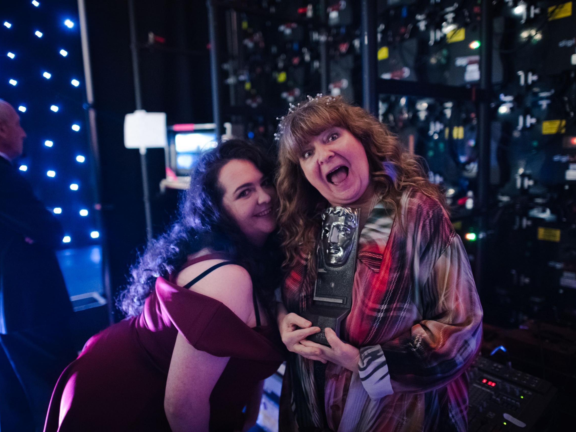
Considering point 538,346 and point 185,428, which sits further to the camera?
point 538,346

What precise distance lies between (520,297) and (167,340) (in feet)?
8.37

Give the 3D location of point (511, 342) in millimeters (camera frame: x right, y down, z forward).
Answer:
(1215, 690, 2070)

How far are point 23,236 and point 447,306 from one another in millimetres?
2234

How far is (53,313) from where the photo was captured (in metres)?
2.26

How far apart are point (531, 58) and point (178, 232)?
2.55 m

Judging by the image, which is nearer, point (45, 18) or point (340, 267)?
point (340, 267)

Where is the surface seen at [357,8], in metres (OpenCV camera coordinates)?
(0.61, -1.83, 3.38)

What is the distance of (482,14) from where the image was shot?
7.77ft

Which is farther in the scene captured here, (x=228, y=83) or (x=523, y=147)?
(x=228, y=83)

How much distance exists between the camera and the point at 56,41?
3782mm

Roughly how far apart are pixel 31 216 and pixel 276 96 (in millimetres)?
2985

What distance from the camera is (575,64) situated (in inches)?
90.2

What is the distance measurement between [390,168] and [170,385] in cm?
91

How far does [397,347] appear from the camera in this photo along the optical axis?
986 mm

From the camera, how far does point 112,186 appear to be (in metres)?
4.50

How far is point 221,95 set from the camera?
269 cm

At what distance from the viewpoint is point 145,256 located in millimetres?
1450

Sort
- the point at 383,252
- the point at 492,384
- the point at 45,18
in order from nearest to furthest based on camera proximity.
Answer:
the point at 383,252 < the point at 492,384 < the point at 45,18

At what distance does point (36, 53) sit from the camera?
362cm

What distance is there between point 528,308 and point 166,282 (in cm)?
260

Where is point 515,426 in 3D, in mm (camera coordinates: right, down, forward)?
(842, 778, 1406)

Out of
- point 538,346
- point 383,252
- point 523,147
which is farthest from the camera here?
point 523,147
